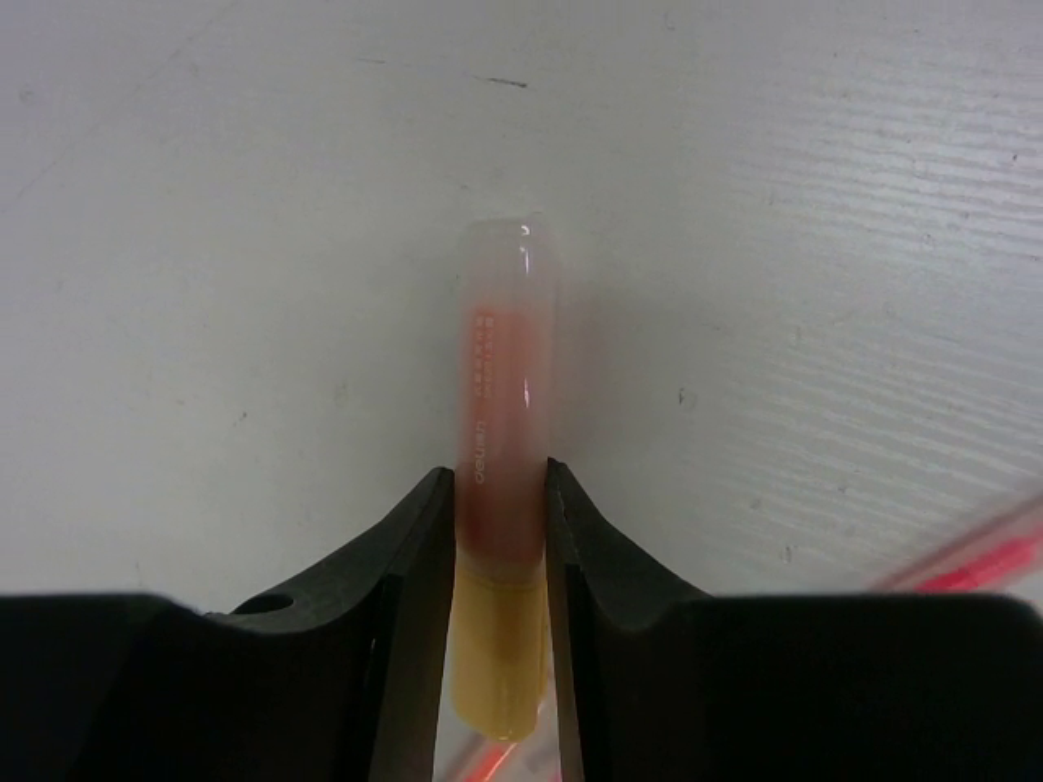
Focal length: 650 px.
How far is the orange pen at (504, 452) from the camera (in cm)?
15.1
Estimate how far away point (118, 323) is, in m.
0.195
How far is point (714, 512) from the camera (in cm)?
15.2
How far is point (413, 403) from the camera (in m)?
0.170
